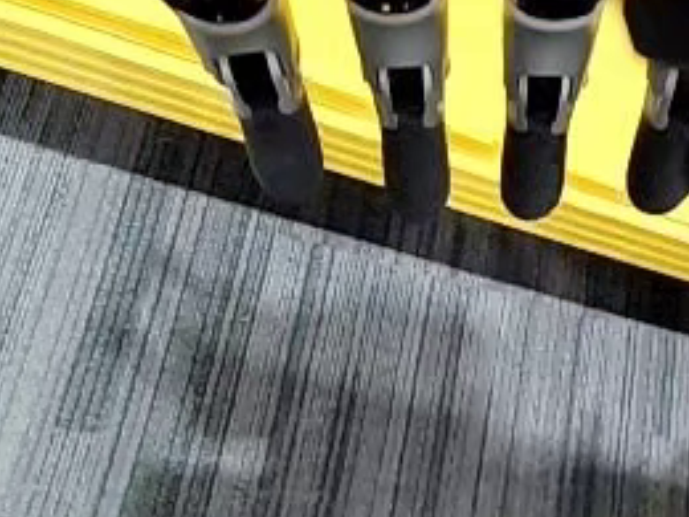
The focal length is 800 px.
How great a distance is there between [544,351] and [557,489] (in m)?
0.108

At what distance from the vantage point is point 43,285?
570mm

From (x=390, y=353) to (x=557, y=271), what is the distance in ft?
0.512

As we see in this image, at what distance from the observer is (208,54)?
5.56 inches

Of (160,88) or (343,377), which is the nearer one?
(160,88)

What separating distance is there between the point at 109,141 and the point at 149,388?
180 mm

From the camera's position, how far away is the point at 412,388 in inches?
22.45

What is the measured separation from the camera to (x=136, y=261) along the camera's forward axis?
0.583 meters

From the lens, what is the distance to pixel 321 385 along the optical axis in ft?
1.847

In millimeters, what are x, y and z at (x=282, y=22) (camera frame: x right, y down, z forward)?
(-8, -37, 141)

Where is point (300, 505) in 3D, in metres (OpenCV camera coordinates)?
(-0.030, 0.165, 0.529)

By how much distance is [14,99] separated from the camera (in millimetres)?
623

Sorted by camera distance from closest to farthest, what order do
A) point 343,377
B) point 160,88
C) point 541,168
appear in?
point 541,168 → point 160,88 → point 343,377

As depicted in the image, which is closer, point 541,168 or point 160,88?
point 541,168

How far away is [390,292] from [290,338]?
0.267 feet

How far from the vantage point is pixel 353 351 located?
0.576m

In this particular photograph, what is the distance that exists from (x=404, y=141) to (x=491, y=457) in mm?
431

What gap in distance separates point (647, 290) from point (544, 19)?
535mm

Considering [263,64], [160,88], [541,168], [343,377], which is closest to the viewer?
[263,64]

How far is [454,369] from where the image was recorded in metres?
0.579

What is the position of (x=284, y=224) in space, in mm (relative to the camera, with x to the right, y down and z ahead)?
(-39, -23, 608)

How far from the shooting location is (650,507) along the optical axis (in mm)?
553
